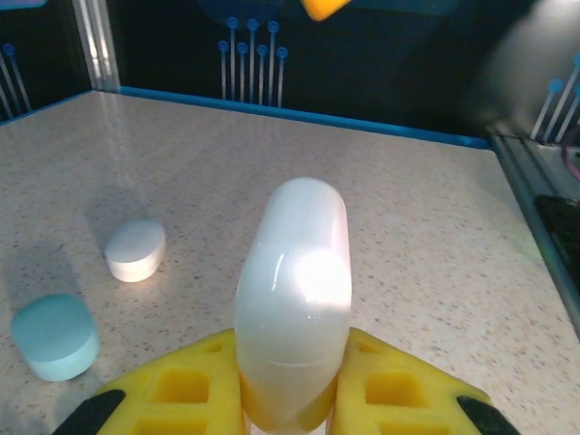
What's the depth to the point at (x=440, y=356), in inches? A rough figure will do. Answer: Around 10 inches.
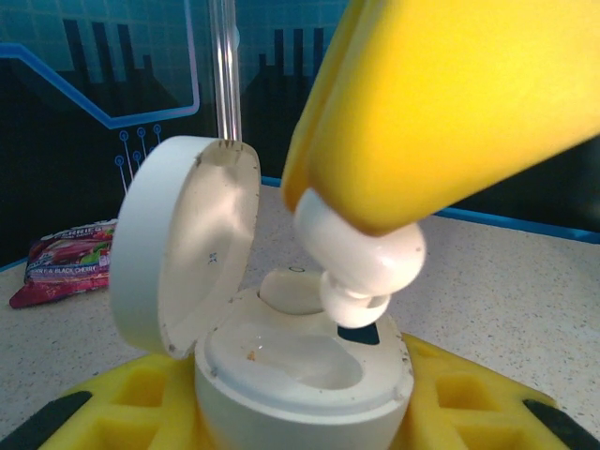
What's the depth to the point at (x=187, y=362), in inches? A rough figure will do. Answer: Around 3 inches.
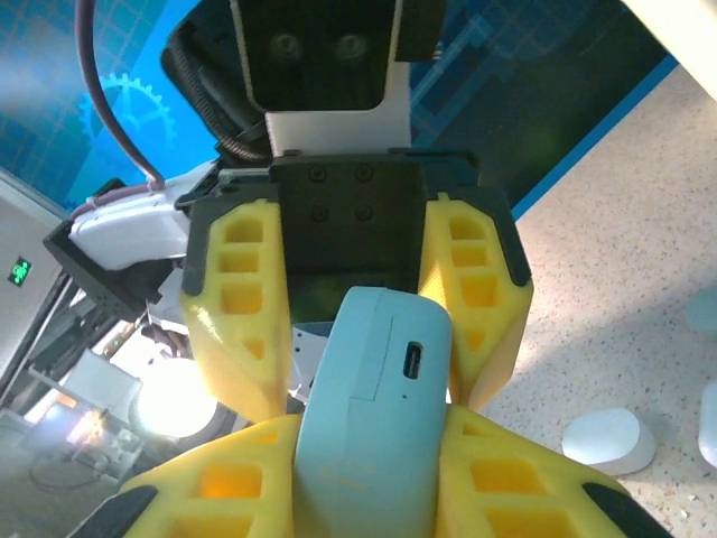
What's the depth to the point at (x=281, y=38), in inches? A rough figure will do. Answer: Around 5 inches.
